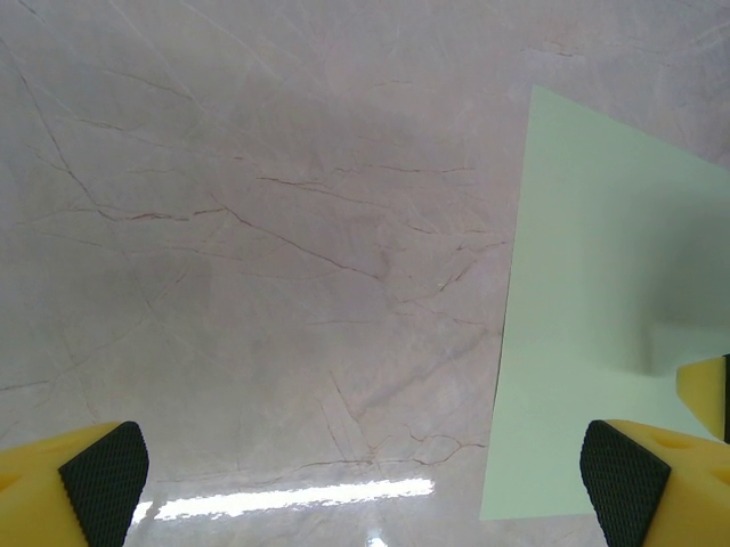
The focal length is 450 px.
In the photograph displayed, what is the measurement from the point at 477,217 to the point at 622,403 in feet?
0.404

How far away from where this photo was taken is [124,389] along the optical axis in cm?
13.2

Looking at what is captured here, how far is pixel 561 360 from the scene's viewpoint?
20.2 centimetres

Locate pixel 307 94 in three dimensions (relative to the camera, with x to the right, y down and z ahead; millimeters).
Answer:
(-18, -64, 157)

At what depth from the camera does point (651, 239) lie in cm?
22.9

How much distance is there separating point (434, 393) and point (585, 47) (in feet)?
0.587

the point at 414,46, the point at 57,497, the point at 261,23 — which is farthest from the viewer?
the point at 414,46

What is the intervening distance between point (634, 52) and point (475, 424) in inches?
8.00

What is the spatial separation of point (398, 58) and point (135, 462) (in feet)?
0.521

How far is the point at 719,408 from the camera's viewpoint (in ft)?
0.606

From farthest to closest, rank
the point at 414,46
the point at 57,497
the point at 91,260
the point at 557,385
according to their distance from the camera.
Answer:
the point at 557,385 → the point at 414,46 → the point at 91,260 → the point at 57,497

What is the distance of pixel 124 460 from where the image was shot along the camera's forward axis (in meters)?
0.086

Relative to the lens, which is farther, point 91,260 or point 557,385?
point 557,385

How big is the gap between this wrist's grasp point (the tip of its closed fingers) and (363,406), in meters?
0.071

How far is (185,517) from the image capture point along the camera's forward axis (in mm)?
138

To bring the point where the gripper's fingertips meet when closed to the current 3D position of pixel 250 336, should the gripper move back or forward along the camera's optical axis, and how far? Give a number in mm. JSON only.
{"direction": "forward", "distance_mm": 55}

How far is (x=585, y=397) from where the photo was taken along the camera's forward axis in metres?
0.208

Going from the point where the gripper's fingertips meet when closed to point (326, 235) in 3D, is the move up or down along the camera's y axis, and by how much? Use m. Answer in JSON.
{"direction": "up", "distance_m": 0.049}

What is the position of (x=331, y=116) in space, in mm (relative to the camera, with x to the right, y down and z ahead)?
(-10, -57, 160)

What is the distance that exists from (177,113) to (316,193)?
0.051 m

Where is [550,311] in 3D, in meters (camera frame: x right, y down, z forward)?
(0.086, 0.016, 0.200)

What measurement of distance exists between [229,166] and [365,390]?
9.1cm

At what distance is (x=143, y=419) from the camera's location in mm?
134

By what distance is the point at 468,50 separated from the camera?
7.29 inches

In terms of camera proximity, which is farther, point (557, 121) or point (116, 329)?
point (557, 121)

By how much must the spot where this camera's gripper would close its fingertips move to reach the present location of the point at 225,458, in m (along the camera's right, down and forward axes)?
(-0.044, 0.024, 0.051)

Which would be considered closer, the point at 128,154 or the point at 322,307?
the point at 128,154
